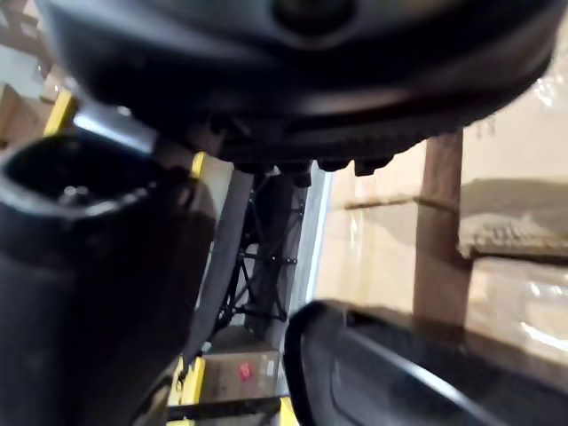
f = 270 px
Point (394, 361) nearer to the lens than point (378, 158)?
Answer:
no
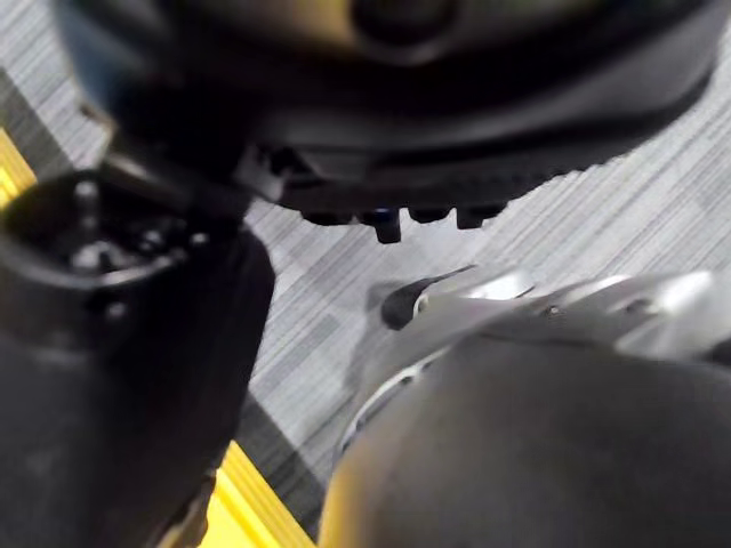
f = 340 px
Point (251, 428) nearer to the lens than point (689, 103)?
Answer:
no
